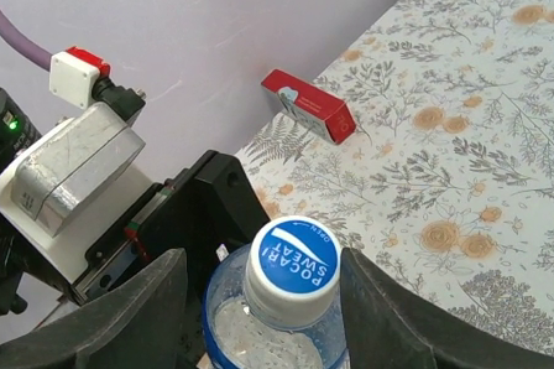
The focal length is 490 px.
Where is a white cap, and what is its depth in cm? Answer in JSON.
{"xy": [292, 279], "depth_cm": 14.5}
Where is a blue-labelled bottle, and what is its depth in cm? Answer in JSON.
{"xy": [272, 317], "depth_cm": 15.7}
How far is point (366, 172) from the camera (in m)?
0.62
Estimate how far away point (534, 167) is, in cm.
50.3
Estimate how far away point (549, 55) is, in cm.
58.4
